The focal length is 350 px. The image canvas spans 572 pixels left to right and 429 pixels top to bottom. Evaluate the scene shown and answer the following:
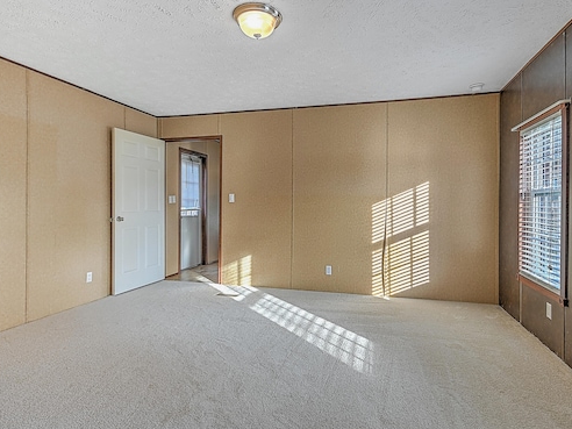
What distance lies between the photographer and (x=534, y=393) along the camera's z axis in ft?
6.93

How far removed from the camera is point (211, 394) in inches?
85.5

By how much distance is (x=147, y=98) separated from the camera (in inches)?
170

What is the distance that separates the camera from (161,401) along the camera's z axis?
2104 millimetres

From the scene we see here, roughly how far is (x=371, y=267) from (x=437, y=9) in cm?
299

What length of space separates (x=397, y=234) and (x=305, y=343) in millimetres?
2017

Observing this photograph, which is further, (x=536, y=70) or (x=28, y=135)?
(x=28, y=135)

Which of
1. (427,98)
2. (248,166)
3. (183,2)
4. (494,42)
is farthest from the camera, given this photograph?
(248,166)

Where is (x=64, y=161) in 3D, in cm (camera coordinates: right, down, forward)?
(-237, -58, 380)

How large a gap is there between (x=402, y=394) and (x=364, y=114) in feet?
10.8

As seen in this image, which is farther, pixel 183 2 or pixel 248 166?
pixel 248 166

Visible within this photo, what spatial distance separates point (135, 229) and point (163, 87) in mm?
1935

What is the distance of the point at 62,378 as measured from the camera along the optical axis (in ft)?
7.83

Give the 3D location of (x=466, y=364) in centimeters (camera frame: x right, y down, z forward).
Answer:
(132, 109, 250)

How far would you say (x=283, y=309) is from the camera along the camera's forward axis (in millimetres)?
3831

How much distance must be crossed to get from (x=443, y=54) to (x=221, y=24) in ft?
6.13

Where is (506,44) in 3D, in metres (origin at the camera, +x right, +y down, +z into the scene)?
(1.81, -1.39, 2.71)

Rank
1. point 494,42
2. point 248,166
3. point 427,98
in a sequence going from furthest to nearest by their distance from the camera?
point 248,166
point 427,98
point 494,42

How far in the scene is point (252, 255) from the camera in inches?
193

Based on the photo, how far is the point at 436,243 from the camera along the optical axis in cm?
412

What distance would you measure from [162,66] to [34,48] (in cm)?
99

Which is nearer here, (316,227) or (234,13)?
(234,13)

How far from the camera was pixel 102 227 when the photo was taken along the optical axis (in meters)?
4.33
